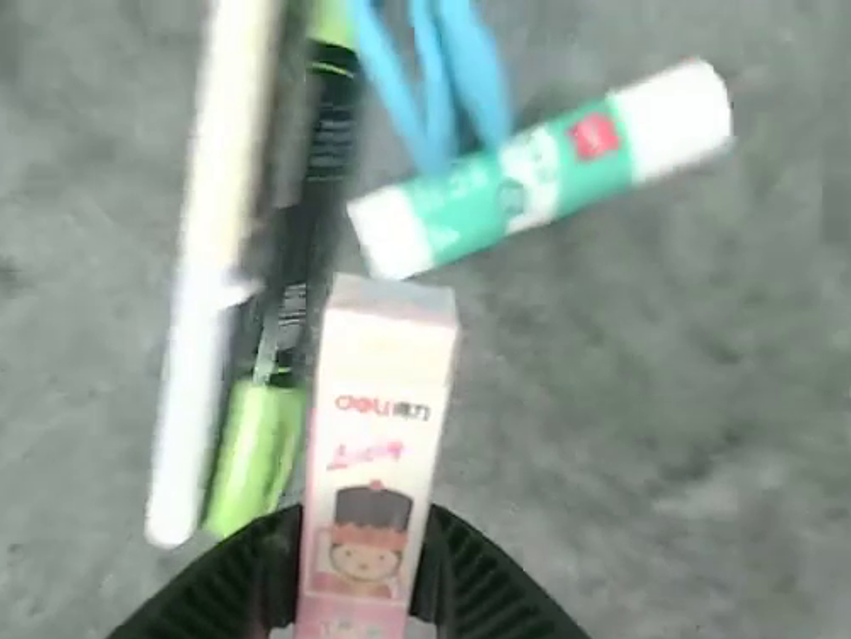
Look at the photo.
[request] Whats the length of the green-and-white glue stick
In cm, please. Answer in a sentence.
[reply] It's 8 cm long.
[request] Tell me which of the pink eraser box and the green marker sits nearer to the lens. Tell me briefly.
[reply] Looks like the pink eraser box.
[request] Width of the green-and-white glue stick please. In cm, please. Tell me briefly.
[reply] About 2 cm across.
